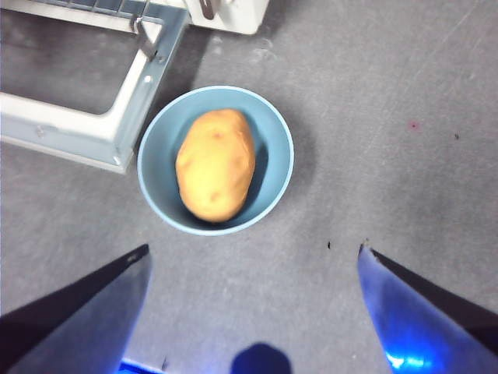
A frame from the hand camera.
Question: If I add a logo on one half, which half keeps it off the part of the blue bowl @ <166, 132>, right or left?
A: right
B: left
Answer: A

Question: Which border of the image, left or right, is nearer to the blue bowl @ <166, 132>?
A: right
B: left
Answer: B

